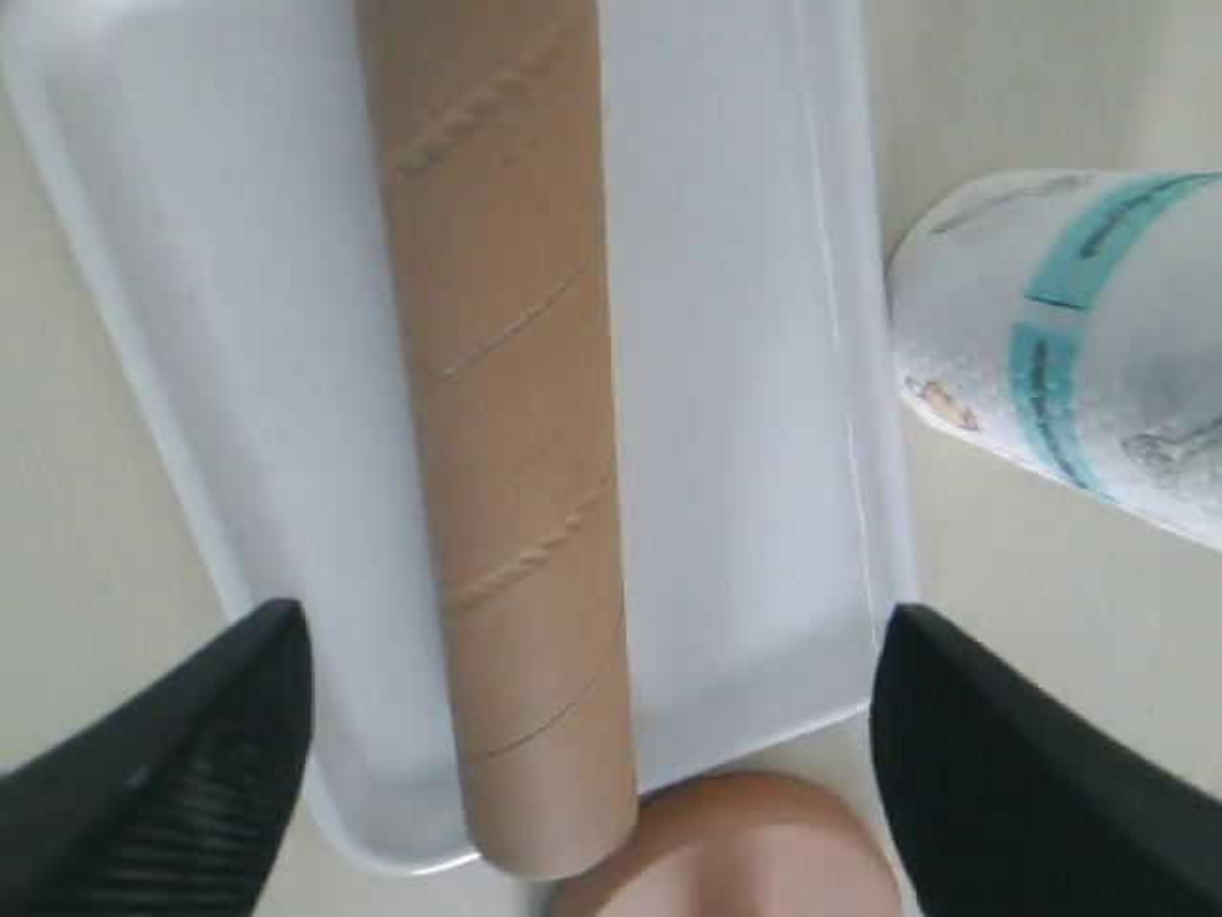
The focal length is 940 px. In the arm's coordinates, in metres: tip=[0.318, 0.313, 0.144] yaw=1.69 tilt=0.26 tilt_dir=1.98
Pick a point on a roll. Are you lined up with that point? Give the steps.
Roll: pixel (485, 109)
Spot straight below the gripper: (493, 443)
Gap right in the image ≈ -0.002 m
Gap up in the image ≈ 0.070 m
Image right, in the arm's axes = (cos(yaw), sin(yaw)) = (cos(1.69), sin(1.69)) = (-0.119, 0.993)
Image up, in the arm's axes = (-sin(yaw), cos(yaw)) = (-0.993, -0.119)
Move = gap right * image right + gap up * image up = -0.002 * (-0.119, 0.993) + 0.070 * (-0.993, -0.119) = (-0.069, -0.010) m
Goal = tip + move = (0.318, 0.313) + (-0.069, -0.010) = (0.249, 0.303) m
Length of the move = sqrt((-0.069)^2 + (-0.010)^2) = 0.070 m
Lined up (within 0.02 m)? 0.070 >= 0.02, so no
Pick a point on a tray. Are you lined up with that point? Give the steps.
Tray: pixel (197, 128)
Spot straight below the gripper: (493, 443)
Gap right in the image ≈ -0.061 m
Gap up in the image ≈ 0.065 m
Image right, in the arm's axes = (cos(yaw), sin(yaw)) = (cos(1.69), sin(1.69)) = (-0.119, 0.993)
Image up, in the arm's axes = (-sin(yaw), cos(yaw)) = (-0.993, -0.119)
Move = gap right * image right + gap up * image up = -0.061 * (-0.119, 0.993) + 0.065 * (-0.993, -0.119) = (-0.057, -0.068) m
Goal = tip + move = (0.318, 0.313) + (-0.057, -0.068) = (0.261, 0.245) m
Length of the move = sqrt((-0.057)^2 + (-0.068)^2) = 0.089 m
Lined up (within 0.02 m)? 0.089 >= 0.02, so no
